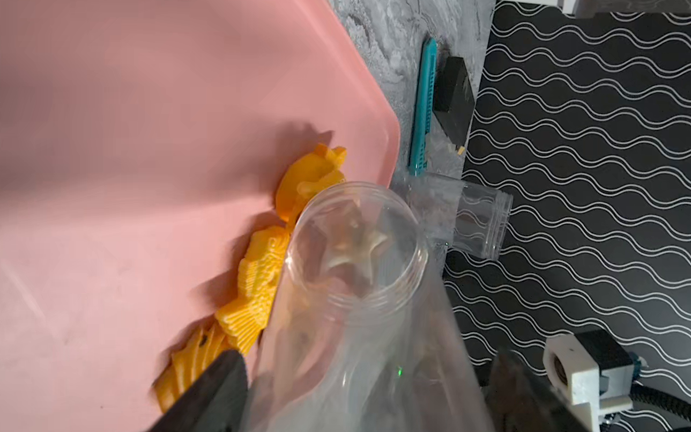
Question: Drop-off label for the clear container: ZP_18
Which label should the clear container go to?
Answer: ZP_18

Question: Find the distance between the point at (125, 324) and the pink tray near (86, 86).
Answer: Roughly 3.3 inches

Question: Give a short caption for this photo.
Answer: Clear container held near yellow-orange toys and a pink tray

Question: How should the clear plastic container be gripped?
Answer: Gently, so it isn't crushed.

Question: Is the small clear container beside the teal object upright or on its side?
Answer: It is lying on its side.

